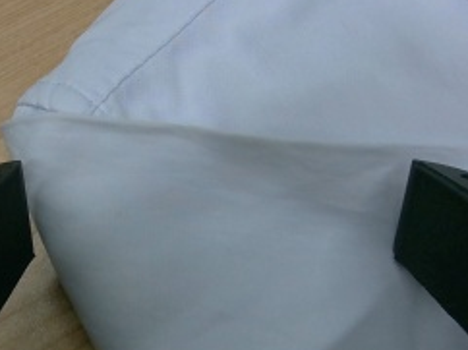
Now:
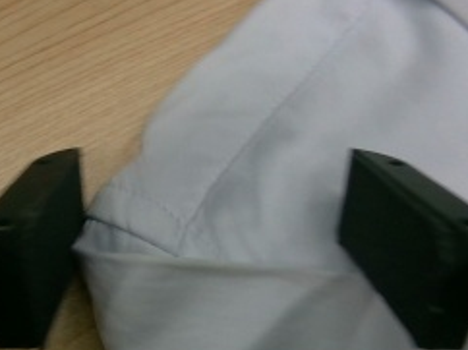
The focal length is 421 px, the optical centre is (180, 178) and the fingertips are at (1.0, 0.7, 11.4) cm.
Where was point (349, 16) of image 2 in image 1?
out of view
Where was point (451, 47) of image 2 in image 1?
out of view
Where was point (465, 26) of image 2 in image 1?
out of view
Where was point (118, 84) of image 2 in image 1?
[68, 6]
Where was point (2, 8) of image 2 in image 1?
out of view
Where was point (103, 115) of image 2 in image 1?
[53, 32]
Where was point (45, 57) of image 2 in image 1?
out of view
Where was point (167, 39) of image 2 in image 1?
out of view
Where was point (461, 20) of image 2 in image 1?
out of view
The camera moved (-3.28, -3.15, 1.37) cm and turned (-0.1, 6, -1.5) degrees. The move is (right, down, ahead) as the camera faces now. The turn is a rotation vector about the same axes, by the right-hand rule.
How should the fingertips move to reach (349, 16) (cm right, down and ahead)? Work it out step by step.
Match in image 1: out of view, so can't triangulate
Depth ≈ 12.6 cm
Right of the camera = (x - centre x) × depth / focal length = (349 - 180) × 12.6 / 421 = 5.1 cm
Down from the camera = (y - centre y) × depth / focal length = (16 - 178) × 12.6 / 421 = -4.8 cm
Offset = (right, down, depth) - fingertips = (5.1, -4.8, 12.6) - (1.0, 0.7, 11.4) = (4.1, -5.5, 1.2) cm
Would the fingertips close on that exact spot? no
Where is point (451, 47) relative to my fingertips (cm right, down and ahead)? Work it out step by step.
Match in image 1: out of view, so can't triangulate
Depth ≈ 12.0 cm
Right of the camera = (x - centre x) × depth / focal length = (451 - 180) × 12.0 / 421 = 7.7 cm
Down from the camera = (y - centre y) × depth / focal length = (47 - 178) × 12.0 / 421 = -3.7 cm
Offset = (right, down, depth) - fingertips = (7.7, -3.7, 12.0) - (1.0, 0.7, 11.4) = (6.7, -4.4, 0.6) cm
Would the fingertips close on that exact spot? no
